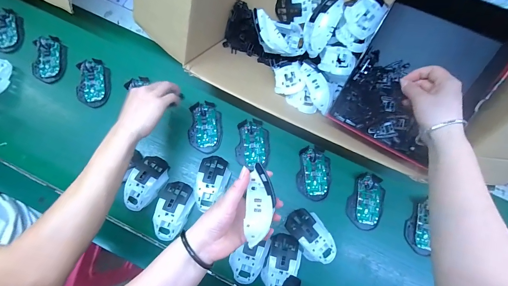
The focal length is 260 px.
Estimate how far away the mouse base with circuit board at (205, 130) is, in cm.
57.8
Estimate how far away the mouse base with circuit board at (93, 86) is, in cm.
59.5
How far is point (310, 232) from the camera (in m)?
0.498
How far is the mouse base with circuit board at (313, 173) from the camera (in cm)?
55.6
